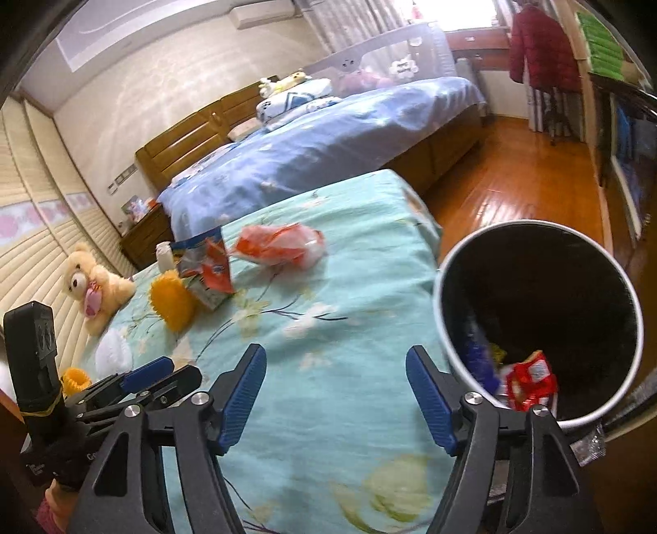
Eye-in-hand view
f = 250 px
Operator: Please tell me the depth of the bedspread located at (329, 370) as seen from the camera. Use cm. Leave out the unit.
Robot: 16.0
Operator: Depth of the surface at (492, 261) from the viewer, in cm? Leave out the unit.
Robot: 21.3
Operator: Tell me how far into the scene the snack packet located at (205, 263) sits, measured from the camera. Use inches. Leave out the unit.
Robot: 9.2
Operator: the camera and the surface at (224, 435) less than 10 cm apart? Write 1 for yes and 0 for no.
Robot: 1
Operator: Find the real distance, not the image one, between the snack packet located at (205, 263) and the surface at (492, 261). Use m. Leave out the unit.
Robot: 0.285
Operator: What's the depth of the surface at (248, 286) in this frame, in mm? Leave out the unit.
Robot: 266
